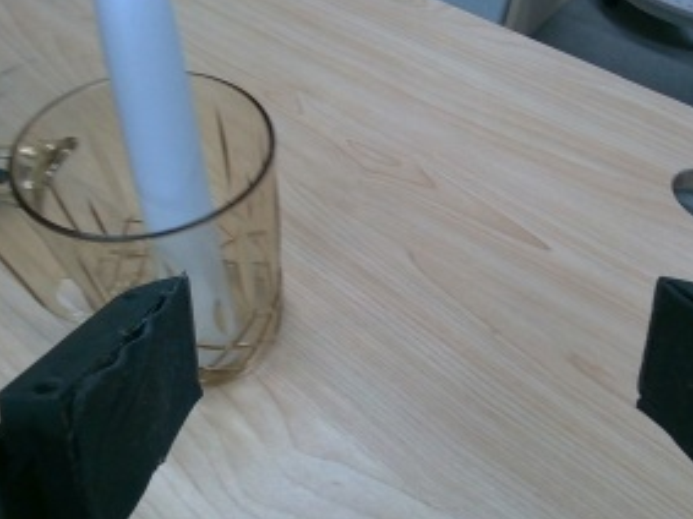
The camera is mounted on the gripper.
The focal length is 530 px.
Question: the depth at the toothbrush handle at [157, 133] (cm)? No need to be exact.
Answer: 17 cm

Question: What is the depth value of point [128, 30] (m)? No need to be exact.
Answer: 0.16 m

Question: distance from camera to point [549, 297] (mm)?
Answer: 256 mm

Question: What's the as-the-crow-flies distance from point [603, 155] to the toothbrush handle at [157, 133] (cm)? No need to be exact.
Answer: 27 cm

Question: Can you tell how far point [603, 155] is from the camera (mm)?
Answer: 323 mm

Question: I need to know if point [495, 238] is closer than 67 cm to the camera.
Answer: yep

